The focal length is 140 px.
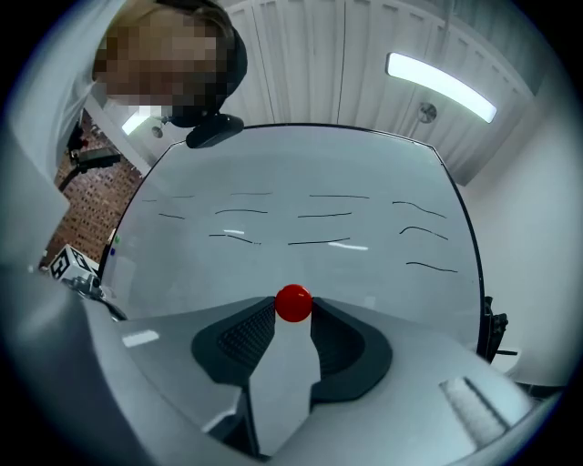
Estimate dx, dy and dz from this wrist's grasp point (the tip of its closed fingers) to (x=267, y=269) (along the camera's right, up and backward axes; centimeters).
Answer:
(-3.6, -1.3, -12.0)

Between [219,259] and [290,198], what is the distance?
18.9cm

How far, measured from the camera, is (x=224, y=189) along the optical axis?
32.0 centimetres

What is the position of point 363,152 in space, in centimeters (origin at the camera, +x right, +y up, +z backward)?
(20.2, 22.8, -34.1)

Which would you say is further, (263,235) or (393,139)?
(393,139)

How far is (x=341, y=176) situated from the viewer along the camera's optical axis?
0.999ft

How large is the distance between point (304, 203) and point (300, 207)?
0.048 ft

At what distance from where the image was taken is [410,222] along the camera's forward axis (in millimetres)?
237

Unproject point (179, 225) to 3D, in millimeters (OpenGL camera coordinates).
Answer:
(-284, 15, -289)

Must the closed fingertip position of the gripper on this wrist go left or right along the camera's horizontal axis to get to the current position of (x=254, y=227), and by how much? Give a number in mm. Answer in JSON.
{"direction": "left", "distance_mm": 68}

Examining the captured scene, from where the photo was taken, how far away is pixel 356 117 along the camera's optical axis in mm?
1196

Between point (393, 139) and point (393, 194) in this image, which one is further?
point (393, 139)

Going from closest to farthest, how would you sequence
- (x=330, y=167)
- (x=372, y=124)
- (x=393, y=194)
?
1. (x=393, y=194)
2. (x=330, y=167)
3. (x=372, y=124)

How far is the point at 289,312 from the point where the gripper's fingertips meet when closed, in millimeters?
15

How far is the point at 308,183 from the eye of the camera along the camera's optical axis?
0.30 metres

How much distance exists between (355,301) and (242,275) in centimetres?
19.2

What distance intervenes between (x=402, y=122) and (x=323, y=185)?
5.850 feet

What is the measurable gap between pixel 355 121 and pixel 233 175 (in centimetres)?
166.0

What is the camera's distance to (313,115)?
1.29 meters

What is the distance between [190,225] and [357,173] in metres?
0.42

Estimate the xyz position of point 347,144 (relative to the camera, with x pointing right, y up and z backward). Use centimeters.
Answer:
(16.6, 26.4, -36.1)

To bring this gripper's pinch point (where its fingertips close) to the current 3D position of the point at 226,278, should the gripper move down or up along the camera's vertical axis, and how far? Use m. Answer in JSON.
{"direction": "down", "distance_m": 0.033}

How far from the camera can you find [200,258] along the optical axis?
0.811 feet

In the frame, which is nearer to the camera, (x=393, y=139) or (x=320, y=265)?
(x=320, y=265)

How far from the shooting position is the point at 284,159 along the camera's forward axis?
1.136 ft

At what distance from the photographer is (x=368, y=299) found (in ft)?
0.62

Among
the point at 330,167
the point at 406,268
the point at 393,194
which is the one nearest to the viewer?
the point at 406,268
